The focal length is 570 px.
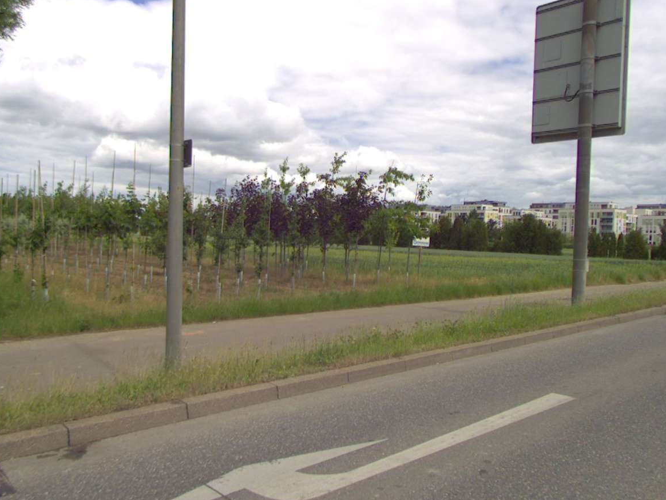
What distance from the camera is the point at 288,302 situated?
15.8 meters

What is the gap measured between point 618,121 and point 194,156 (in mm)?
11543

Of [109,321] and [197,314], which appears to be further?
[197,314]

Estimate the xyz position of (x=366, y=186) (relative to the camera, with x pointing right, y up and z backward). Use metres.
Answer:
(1.38, 2.62, -24.50)

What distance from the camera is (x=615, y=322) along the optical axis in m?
11.5

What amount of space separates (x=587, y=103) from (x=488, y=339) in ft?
27.6

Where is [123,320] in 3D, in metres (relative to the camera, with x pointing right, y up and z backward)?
(-4.58, -1.49, -12.07)

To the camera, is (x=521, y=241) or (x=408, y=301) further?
(x=521, y=241)

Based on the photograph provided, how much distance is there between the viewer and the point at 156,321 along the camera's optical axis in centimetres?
1249

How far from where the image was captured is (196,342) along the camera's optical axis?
1037 centimetres

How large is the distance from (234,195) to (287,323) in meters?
18.9

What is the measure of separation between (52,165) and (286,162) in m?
13.7

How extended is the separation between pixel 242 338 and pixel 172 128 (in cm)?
566

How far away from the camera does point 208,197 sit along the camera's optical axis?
27.2 m

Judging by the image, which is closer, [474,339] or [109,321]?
[474,339]

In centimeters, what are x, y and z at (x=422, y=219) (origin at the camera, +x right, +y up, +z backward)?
(393, 133, -2590)

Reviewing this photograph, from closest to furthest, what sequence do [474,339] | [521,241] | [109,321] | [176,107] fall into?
[176,107] → [474,339] → [109,321] → [521,241]

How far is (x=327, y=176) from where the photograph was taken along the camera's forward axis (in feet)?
85.4

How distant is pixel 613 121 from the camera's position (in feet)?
46.3

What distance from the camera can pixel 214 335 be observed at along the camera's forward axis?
1114cm

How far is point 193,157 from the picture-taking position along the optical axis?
6.24 m

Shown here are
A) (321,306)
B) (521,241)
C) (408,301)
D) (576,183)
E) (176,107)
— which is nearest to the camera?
(176,107)

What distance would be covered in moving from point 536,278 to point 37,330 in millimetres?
22756
